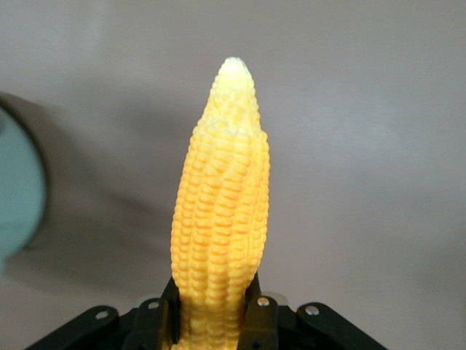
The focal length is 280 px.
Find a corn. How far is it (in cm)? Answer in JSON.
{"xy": [219, 226], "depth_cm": 10.8}
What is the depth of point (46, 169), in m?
0.385
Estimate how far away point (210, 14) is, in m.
0.331
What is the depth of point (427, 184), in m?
0.351
